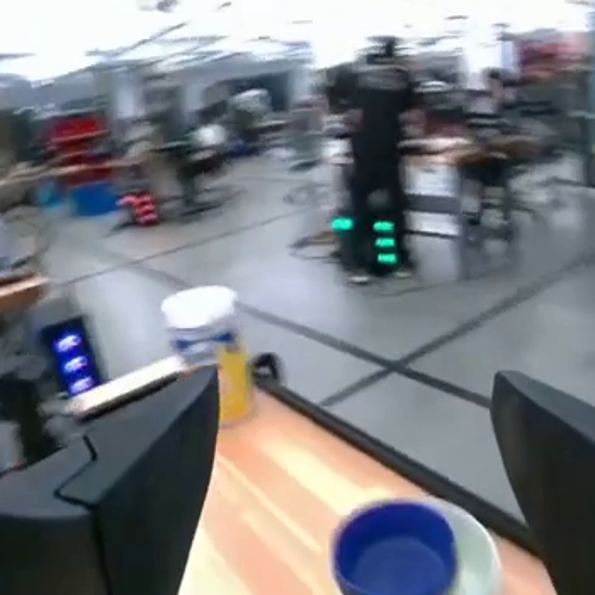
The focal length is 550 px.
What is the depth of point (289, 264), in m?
4.610
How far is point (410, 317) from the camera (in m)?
3.280
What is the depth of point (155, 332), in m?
3.514
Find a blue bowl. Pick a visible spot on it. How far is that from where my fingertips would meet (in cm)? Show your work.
Where the fingertips would meet: pixel (363, 397), depth ≈ 10.9 cm
Blue bowl: pixel (393, 553), depth ≈ 55.9 cm
Forward = object depth - fingertip depth = 55.9 - 10.9 = 45.0 cm
Right of the fingertips ≈ 7.4 cm
Down from the fingertips ≈ 23.6 cm
Total distance = √(forward² + right² + down²) = √(45.0² + 7.4² + 23.6²) = 51.3 cm
